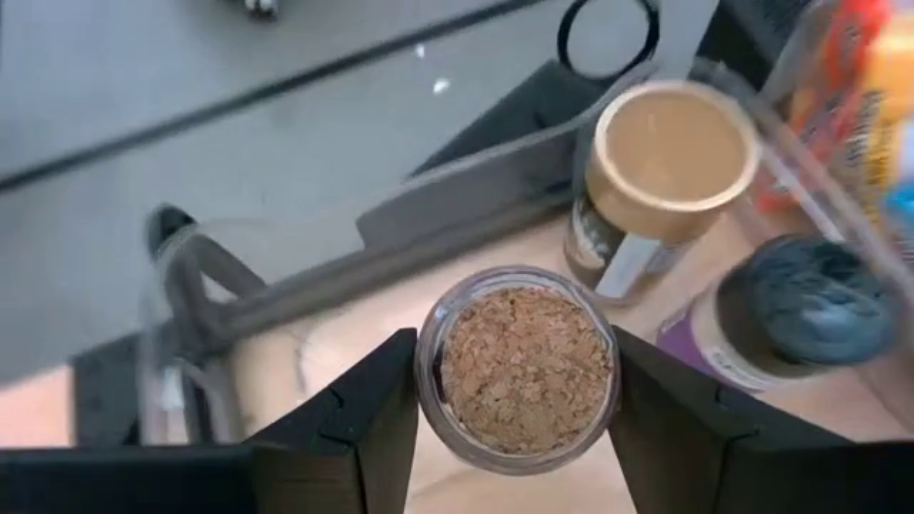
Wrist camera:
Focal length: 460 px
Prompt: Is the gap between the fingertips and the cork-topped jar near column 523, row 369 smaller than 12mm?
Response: no

